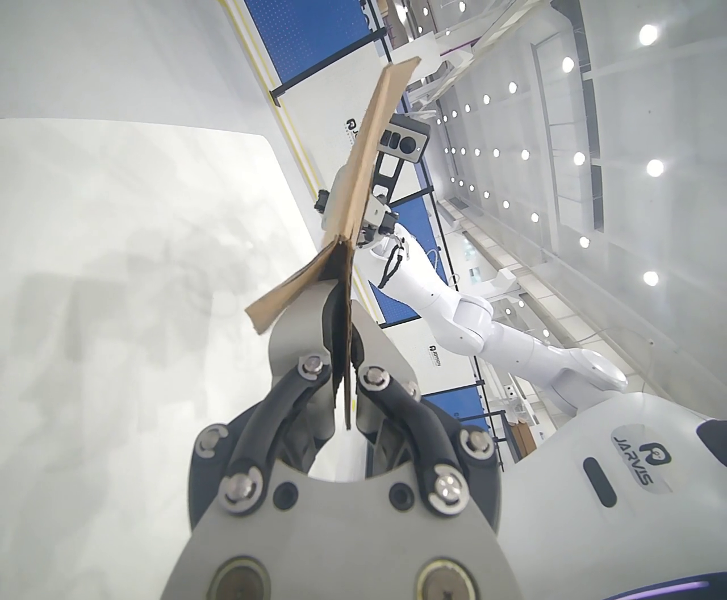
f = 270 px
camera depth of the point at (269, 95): 252.7 cm
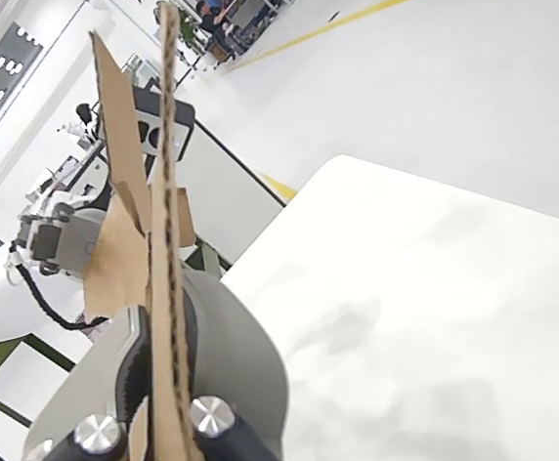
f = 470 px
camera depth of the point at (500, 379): 28.9 cm
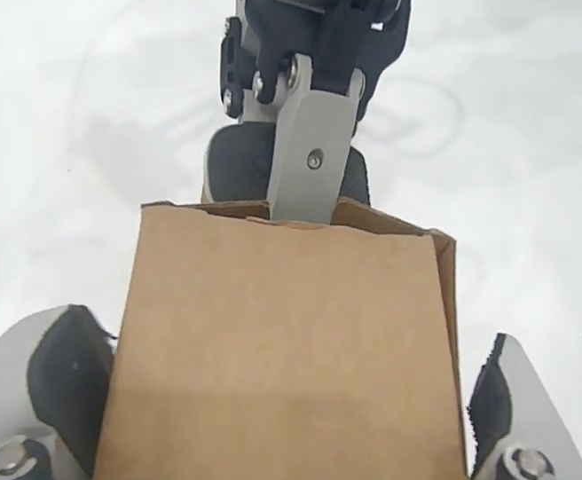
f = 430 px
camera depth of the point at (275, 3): 12.0 cm
